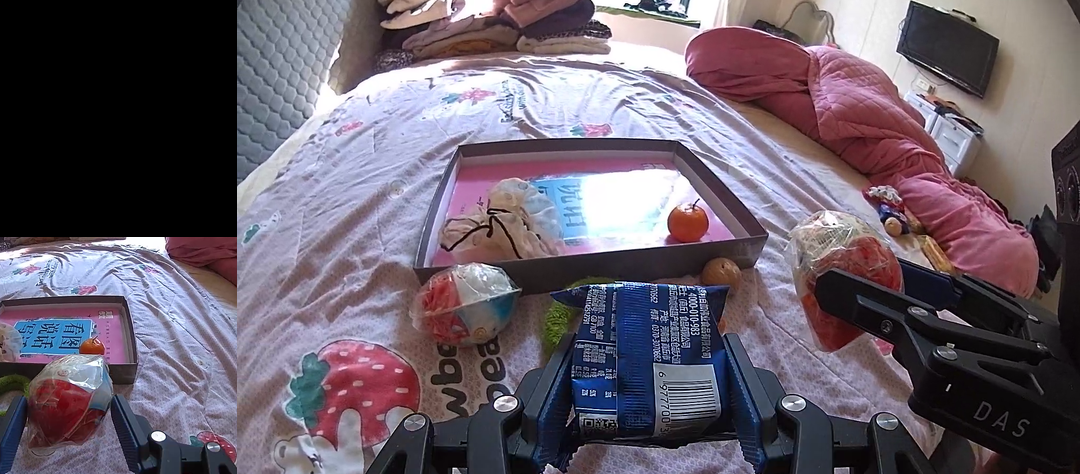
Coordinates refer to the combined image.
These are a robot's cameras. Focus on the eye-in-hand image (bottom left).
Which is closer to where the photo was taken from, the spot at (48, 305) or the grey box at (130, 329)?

grey box at (130, 329)

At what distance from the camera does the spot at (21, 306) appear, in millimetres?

422

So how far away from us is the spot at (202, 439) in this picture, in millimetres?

216

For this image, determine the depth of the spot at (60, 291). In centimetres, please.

50.6

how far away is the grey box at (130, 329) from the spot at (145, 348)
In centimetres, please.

4.2

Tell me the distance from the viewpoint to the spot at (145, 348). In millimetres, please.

339

